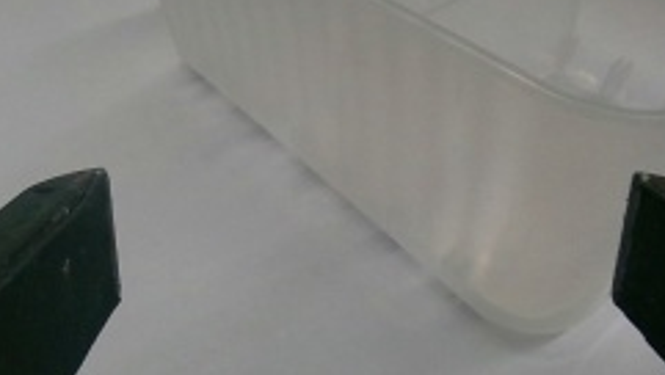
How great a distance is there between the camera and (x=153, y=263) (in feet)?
0.662

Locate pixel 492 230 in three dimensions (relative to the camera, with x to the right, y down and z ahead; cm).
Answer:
(4.0, 1.1, 15.1)

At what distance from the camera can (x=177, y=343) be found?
18.1 cm

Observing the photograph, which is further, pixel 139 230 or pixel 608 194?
pixel 139 230

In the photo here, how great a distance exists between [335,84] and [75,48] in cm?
18.5

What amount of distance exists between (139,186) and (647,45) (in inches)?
8.03

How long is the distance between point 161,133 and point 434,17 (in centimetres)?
12.2

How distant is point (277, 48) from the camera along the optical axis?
19.3cm

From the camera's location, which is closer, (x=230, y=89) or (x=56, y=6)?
(x=230, y=89)

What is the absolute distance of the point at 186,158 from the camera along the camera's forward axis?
0.238m

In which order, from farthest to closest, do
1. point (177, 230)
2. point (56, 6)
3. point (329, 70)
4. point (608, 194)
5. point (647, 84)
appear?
point (56, 6)
point (647, 84)
point (177, 230)
point (329, 70)
point (608, 194)

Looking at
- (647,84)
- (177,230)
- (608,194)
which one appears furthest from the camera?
(647,84)

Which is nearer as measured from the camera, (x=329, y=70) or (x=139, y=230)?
(x=329, y=70)

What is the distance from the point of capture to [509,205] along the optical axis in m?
0.141

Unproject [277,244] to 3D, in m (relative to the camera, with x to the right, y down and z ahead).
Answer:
(-0.019, 0.019, 0.207)

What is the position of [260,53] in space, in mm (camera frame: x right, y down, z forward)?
(-25, -47, 206)

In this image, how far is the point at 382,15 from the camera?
0.139 metres

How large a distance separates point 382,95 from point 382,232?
0.214 ft

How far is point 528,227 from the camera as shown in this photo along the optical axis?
0.141 meters

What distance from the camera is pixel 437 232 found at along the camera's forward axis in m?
0.174

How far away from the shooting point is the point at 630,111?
108mm

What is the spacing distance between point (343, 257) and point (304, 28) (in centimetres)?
7.7

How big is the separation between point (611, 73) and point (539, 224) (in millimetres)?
140
